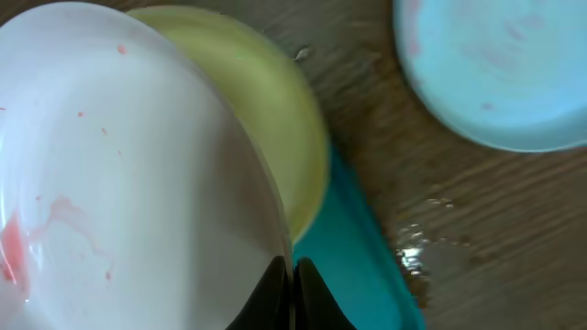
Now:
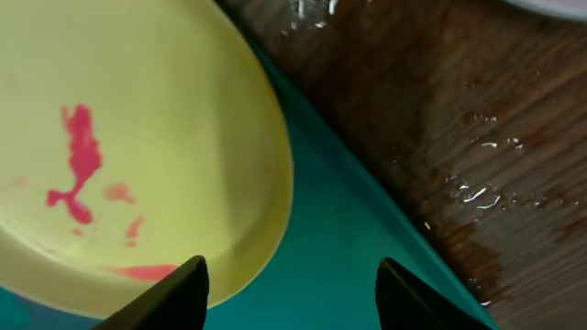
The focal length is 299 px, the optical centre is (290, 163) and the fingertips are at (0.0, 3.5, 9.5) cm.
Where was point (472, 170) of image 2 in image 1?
[421, 214]
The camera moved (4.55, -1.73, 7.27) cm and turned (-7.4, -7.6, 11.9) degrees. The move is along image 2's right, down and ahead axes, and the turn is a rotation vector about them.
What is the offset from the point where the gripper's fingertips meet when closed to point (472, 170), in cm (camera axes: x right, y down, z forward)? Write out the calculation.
Same point in image 1: (421, 214)
Lens distortion: small
With the camera's turn undone = (421, 214) rotated by (7.4, 7.6, -11.9) degrees = (474, 143)
Disparity in y = 143 - 170 = -27 px
Pixels from centre = 143 - 163 = -20 px
Depth = (focal length * move down - pixels from centre * move ahead) / disparity = (299 * (-1.73) - (-20) * 7.27) / (-27) = (-517.27 - (-145.4)) / (-27) = -371.87 / (-27) = 13.8 cm
Right of the camera = (x - centre x) * depth / focal length = (472 - 290) * 13.8 / 299 = 8.4 cm
Down from the camera = (y - centre y) * depth / focal length = (170 - 163) * 13.8 / 299 = 0.3 cm
Offset = (right, down, depth) - fingertips = (8.4, 0.3, 13.8) - (0.0, 3.5, 9.5) = (8.4, -3.2, 4.3) cm
Would closing now pinch that exact spot? no
